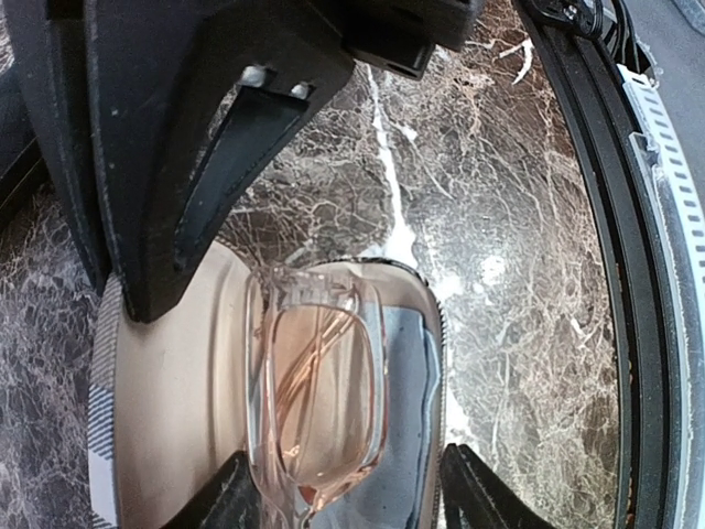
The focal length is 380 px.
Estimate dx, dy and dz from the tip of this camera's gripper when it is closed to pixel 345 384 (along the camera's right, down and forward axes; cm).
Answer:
(-0.2, -2.0, 1.4)

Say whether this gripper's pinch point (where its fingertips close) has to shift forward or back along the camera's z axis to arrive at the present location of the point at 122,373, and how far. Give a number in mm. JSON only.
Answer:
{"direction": "back", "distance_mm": 20}

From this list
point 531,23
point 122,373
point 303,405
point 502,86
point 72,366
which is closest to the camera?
point 122,373

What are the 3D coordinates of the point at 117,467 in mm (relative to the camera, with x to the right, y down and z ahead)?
(-49, 44, 64)

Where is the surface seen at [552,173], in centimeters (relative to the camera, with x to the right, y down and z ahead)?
(11.1, -4.9, 17.6)

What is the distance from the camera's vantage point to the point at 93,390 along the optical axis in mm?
69

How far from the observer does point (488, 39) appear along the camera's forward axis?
19.9cm

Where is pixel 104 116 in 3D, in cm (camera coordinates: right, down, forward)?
(-3.5, -2.2, 4.4)

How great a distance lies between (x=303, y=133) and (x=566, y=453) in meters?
0.192

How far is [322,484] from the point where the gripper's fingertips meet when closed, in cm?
1.1

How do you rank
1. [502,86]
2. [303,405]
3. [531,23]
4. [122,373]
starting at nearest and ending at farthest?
[122,373] → [303,405] → [502,86] → [531,23]

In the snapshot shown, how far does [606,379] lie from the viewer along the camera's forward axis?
15.0 cm

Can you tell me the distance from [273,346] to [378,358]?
3.2cm

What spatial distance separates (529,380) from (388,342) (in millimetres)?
81

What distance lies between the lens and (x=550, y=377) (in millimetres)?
148

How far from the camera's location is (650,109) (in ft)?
0.669

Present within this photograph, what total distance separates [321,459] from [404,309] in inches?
2.02

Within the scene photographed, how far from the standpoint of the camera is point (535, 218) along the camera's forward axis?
6.57 inches

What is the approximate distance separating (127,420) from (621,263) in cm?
22.5

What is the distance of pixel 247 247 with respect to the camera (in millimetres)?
148

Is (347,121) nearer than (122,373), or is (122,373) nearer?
(122,373)

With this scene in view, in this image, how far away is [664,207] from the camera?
178 millimetres

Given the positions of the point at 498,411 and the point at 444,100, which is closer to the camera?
the point at 498,411

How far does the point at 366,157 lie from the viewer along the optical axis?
0.165 metres

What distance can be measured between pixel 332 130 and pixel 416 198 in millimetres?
50

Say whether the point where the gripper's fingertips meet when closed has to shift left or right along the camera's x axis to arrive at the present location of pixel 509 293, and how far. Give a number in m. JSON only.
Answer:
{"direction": "right", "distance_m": 0.070}

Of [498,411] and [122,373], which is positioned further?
[498,411]
